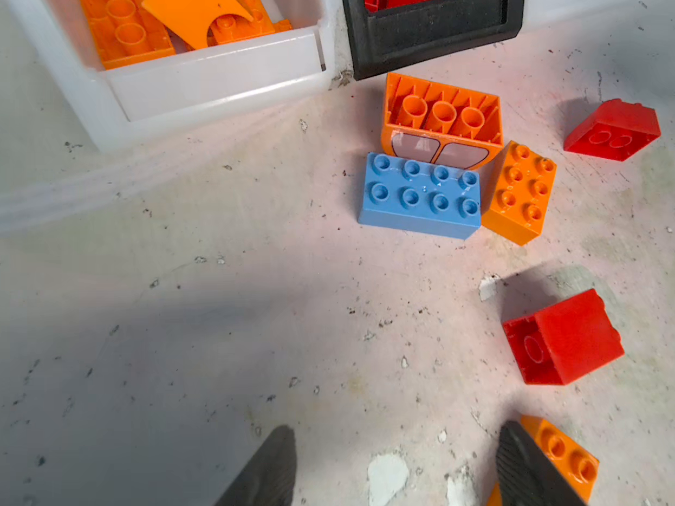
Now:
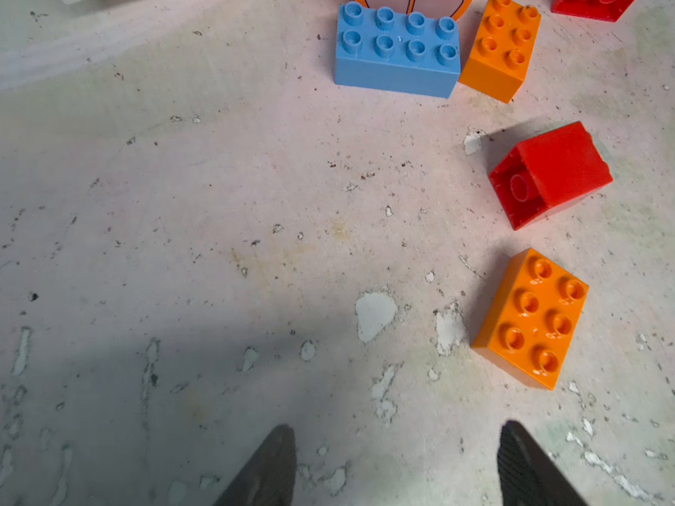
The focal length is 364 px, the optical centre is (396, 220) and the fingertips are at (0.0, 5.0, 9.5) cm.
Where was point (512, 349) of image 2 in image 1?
out of view
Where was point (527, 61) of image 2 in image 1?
[543, 216]
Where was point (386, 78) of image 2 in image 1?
[408, 224]
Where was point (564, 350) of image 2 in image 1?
out of view
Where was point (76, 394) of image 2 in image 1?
out of view
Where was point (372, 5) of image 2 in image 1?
[399, 154]
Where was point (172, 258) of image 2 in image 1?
[186, 416]
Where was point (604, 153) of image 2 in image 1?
[612, 305]
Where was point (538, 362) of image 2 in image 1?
out of view
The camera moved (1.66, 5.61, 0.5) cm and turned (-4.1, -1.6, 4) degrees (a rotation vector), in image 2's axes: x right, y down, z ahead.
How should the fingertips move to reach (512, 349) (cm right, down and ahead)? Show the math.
In image 1: out of view, so can't triangulate
Depth by eye ≈ 14.6 cm
Right of the camera ≈ 4.6 cm
Down from the camera ≈ 4.8 cm
From the fingertips = (right, down, depth) - fingertips = (4.6, 4.8, 14.6) - (0.0, 5.0, 9.5) = (4.6, -0.2, 5.1) cm
Between the fingers? no
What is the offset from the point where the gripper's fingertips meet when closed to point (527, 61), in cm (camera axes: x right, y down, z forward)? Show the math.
In image 1: (543, 216)
Lens distortion: small, but non-square pixels can throw off triangulation
Depth by eye ≈ 19.7 cm
Right of the camera ≈ 7.1 cm
Down from the camera ≈ -8.1 cm
From the fingertips = (right, down, depth) - fingertips = (7.1, -8.1, 19.7) - (0.0, 5.0, 9.5) = (7.1, -13.1, 10.2) cm
Between the fingers? no
